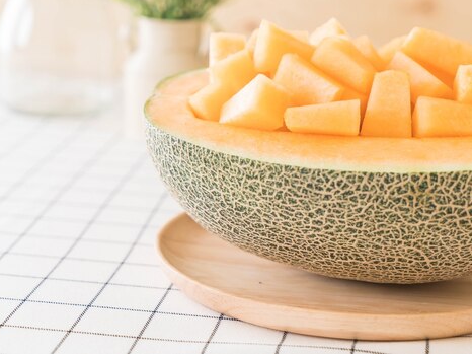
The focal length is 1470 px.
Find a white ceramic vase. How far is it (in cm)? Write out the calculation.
Position in the image: (157, 63)
Endpoints: (126, 133), (183, 20)
Size in pixels = sqrt((183 - 126)^2 + (133 - 20)^2) = 127 px
Actual size ≈ 9.8 cm
Depth = focal length * actual size / size in pixels = 1470 * 9.8 / 127 = 113.4 cm
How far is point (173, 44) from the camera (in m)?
1.14
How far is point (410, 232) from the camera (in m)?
0.74
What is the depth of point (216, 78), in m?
0.80
